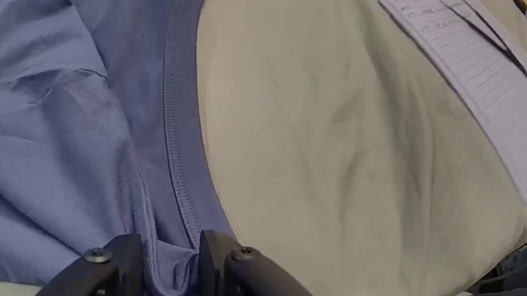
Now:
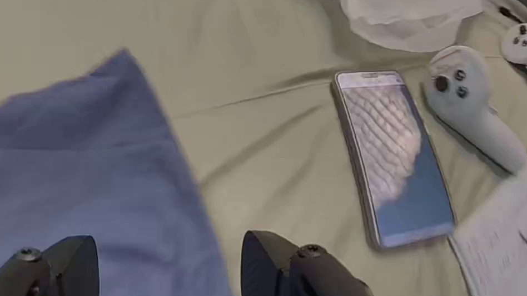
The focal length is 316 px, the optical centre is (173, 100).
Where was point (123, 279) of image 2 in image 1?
out of view
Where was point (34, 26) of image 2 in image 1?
out of view
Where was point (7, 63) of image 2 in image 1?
out of view
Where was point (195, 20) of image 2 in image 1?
out of view
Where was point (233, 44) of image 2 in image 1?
out of view
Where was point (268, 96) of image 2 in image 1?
out of view
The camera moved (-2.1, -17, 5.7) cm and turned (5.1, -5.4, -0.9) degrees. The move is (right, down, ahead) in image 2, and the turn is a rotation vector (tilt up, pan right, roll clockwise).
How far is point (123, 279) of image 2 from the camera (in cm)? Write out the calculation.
Same point in image 1: out of view, so can't triangulate
Depth by eye ≈ 16.9 cm
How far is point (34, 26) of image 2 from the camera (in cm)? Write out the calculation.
Same point in image 1: out of view, so can't triangulate
Depth by eye ≈ 36.9 cm
